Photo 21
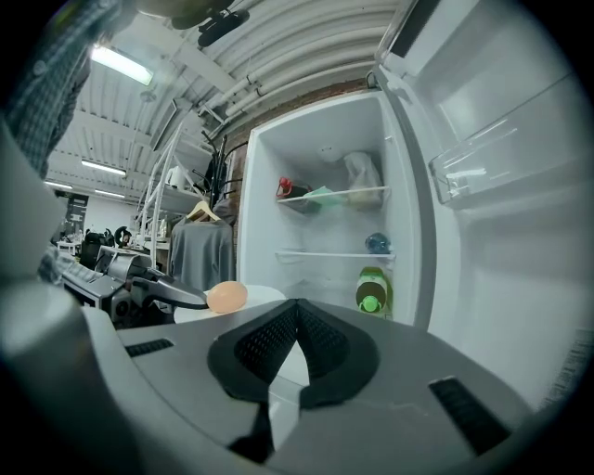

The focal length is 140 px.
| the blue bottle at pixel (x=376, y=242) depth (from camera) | 17.4 inches |
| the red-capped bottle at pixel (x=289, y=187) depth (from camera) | 19.0 inches |
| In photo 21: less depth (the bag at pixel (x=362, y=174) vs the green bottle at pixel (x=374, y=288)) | the green bottle |
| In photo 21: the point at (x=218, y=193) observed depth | 29.5 inches |
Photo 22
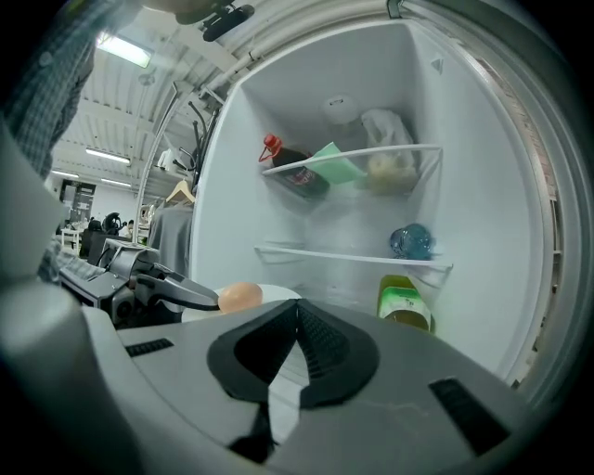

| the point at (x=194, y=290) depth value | 5.4 inches |
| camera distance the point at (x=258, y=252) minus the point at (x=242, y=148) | 2.8 inches |
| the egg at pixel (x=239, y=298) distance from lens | 5.7 inches |
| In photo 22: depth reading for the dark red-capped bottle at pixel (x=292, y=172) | 14.0 inches |
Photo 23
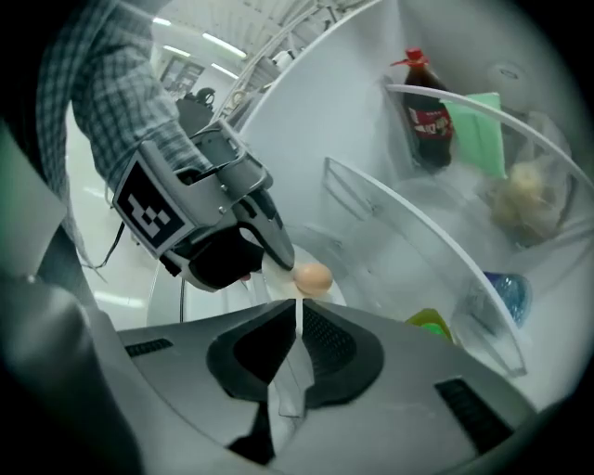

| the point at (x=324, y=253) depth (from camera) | 16.7 inches |
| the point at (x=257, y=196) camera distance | 5.6 inches |
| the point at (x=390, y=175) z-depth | 13.7 inches |
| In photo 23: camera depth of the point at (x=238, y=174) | 3.9 inches |
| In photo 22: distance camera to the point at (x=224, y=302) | 5.5 inches |
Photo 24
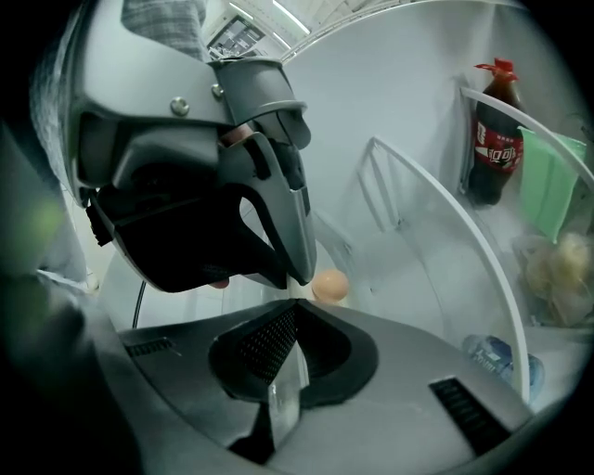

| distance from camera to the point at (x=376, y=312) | 11.8 inches |
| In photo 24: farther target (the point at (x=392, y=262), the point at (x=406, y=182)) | the point at (x=392, y=262) |
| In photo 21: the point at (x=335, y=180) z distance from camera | 26.3 inches |
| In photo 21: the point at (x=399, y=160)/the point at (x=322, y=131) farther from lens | the point at (x=322, y=131) |
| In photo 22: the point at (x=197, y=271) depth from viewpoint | 8.9 inches |
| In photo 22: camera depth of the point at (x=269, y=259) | 15.9 inches |
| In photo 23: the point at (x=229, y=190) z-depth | 4.0 inches |
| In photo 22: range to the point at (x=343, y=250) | 20.1 inches |
